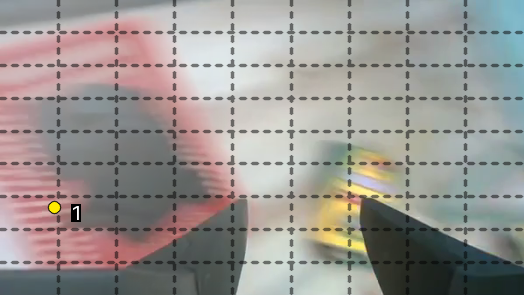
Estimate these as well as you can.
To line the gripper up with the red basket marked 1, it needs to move 160 mm left.
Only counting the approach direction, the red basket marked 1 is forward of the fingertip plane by 66 mm.
